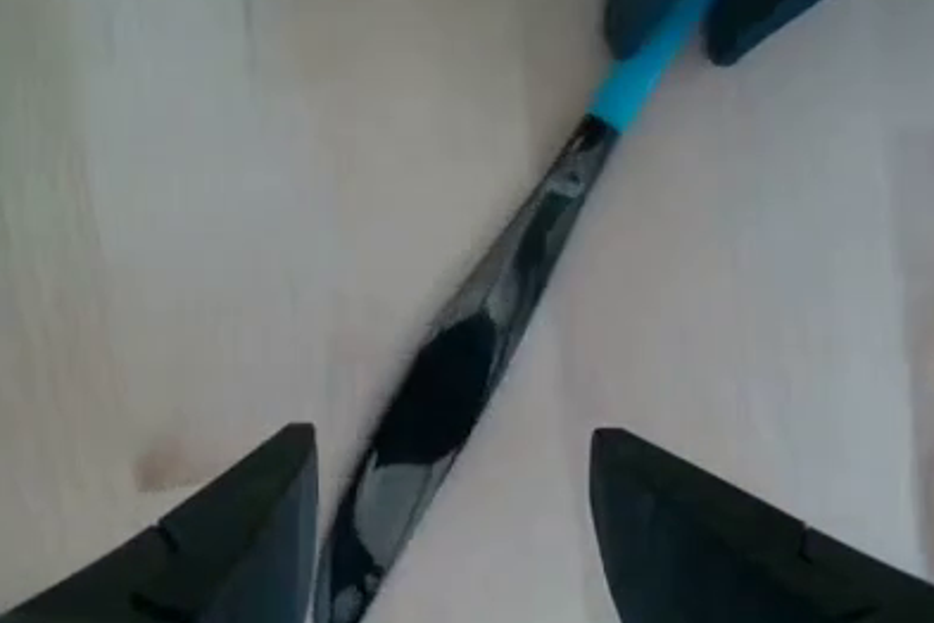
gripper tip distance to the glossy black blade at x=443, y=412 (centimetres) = 5.9
